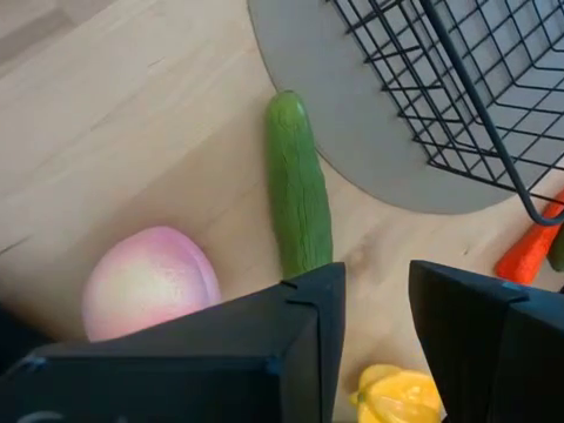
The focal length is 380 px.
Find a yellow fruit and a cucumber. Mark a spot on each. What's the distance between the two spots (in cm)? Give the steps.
Yellow fruit: pixel (396, 398), depth ≈ 32.1 cm
Cucumber: pixel (300, 205), depth ≈ 26.8 cm
Offset across the image ≈ 18.0 cm
Depth offset = 32.1 - 26.8 = 5.3 cm
Distance = √(offset across the image² + depth offset²) = √(18.0² + 5.3²) = 18.8 cm
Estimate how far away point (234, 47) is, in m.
0.259
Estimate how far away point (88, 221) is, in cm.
24.4
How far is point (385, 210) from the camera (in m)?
0.339
